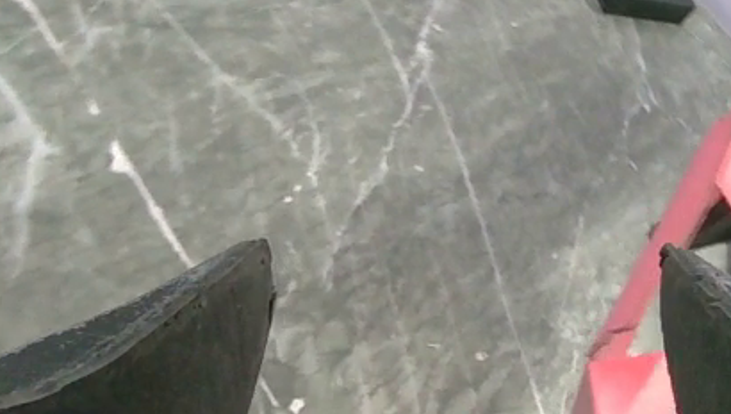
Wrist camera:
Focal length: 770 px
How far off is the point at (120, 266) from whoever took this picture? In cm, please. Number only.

41.4

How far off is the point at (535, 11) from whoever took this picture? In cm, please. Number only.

64.6

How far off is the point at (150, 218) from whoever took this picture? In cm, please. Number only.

43.2

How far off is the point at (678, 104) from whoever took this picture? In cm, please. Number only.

64.6

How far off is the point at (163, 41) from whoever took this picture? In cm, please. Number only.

49.8

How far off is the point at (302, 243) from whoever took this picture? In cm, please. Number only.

45.3

